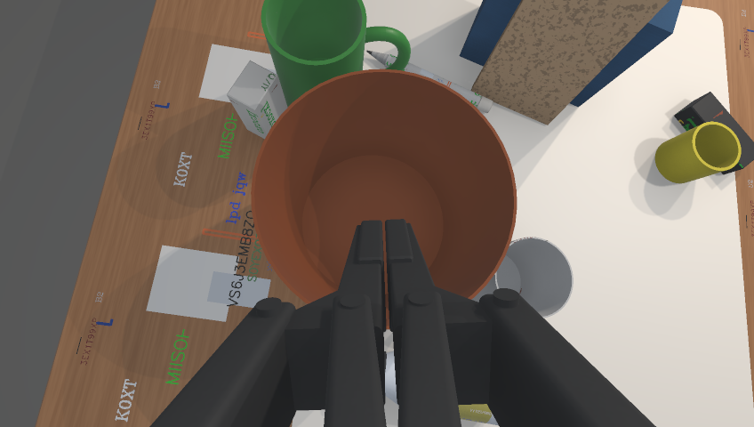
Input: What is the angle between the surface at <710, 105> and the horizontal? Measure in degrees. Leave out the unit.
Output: 0
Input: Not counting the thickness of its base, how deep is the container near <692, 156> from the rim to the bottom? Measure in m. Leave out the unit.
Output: 0.037
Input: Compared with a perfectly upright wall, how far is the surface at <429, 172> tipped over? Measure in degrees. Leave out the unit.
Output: 18
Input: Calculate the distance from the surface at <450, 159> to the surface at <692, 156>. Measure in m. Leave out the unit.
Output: 0.210
